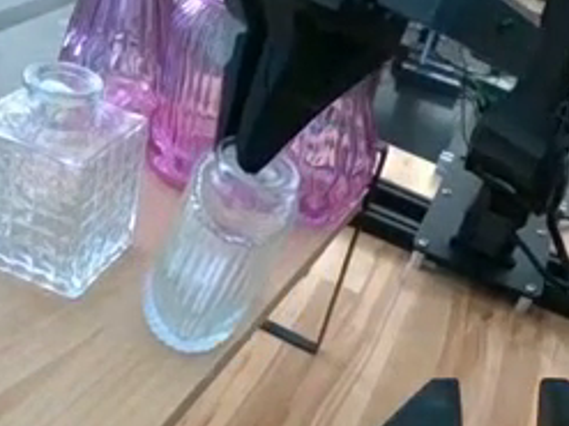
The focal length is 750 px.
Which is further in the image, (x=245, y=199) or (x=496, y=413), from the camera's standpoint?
(x=496, y=413)

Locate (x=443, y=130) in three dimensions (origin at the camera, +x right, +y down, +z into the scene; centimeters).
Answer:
(55.8, -29.1, 259.7)

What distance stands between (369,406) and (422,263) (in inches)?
7.81

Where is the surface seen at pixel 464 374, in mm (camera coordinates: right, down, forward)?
(141, 127, 571)

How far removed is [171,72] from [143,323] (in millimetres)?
137

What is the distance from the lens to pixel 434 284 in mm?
663

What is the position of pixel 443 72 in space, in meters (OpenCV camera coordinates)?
(0.586, -0.516, 2.738)

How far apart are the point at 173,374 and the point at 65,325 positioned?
4.9 cm

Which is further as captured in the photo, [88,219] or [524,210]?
[524,210]

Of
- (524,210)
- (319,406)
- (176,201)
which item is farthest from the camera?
(524,210)

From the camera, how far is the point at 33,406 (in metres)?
0.296

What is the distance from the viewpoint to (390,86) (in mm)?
2805

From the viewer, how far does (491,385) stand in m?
0.567

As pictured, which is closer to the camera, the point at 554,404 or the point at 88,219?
the point at 554,404

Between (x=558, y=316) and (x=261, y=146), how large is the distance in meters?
0.459

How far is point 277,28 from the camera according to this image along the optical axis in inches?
11.25

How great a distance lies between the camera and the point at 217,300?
32.0 centimetres

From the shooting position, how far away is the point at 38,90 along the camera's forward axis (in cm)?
31.8

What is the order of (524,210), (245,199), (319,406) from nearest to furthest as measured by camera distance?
(245,199) → (319,406) → (524,210)

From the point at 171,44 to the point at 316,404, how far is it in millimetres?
257

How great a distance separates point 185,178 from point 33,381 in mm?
153

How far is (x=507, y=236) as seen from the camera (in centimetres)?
66.0

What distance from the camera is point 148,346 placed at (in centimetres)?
33.3
